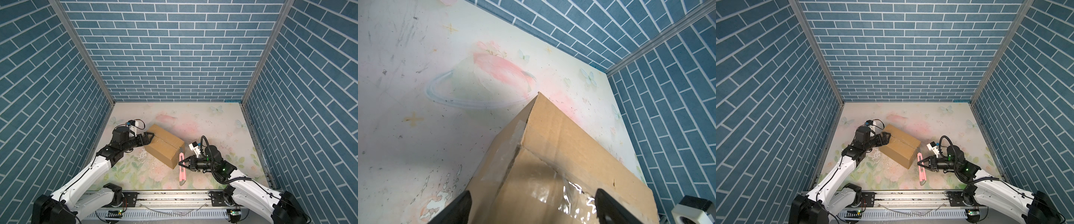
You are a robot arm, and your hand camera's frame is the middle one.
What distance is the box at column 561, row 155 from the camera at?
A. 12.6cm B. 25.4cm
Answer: A.
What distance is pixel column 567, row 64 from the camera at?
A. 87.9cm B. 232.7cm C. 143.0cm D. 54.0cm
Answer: D.
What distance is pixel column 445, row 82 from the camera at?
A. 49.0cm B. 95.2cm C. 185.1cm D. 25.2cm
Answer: D.
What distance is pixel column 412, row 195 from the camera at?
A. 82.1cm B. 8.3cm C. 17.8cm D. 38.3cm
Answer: C.
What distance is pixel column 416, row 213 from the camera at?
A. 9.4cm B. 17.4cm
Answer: B.
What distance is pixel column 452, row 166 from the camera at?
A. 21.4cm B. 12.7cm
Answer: A.
